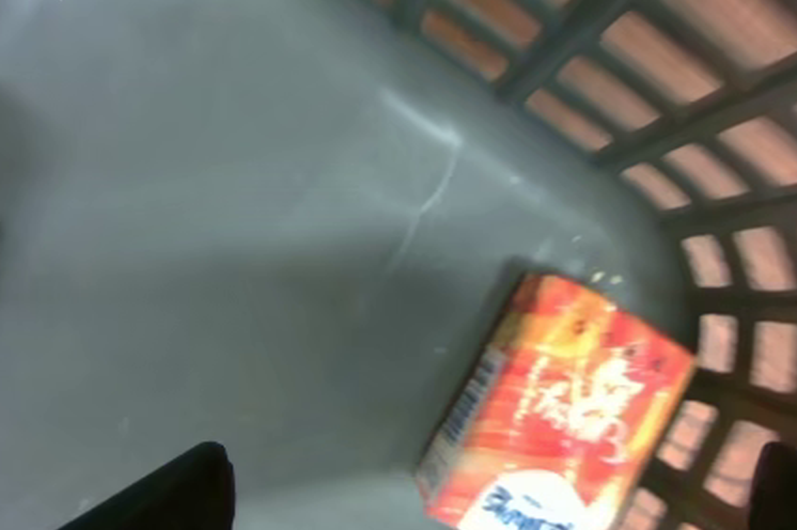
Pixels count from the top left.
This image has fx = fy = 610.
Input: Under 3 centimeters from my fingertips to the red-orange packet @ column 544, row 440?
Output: nope
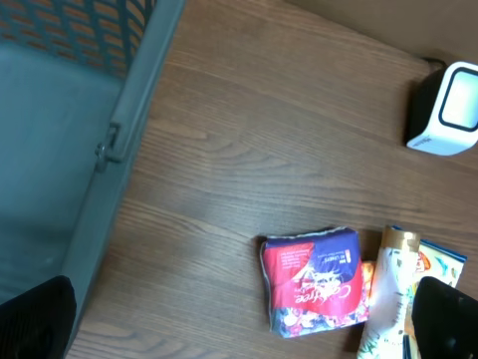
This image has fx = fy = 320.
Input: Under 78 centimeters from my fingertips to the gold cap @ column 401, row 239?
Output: yep
